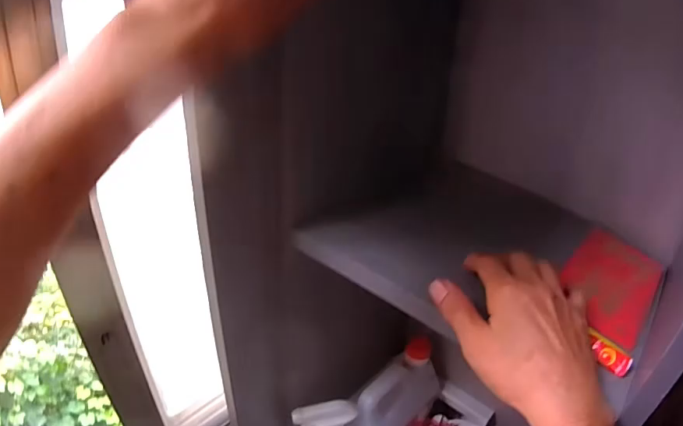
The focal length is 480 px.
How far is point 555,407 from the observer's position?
0.236 meters

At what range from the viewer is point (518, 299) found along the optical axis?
0.285 m

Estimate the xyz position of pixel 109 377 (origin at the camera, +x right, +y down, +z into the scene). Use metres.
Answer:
(-0.213, 0.144, 0.382)

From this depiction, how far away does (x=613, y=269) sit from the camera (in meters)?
0.389

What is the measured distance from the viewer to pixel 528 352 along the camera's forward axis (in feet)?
0.854

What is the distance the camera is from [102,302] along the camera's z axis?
35.1 cm

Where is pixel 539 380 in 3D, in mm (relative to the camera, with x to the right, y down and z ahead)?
(117, 93, 249)

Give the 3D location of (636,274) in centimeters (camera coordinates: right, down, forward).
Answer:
(27.9, 4.4, 38.9)

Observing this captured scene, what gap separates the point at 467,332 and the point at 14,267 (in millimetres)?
260

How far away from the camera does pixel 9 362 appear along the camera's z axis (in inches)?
74.69

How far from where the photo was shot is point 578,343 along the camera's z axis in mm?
272

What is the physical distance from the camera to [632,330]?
324mm

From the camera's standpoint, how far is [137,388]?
0.408 meters
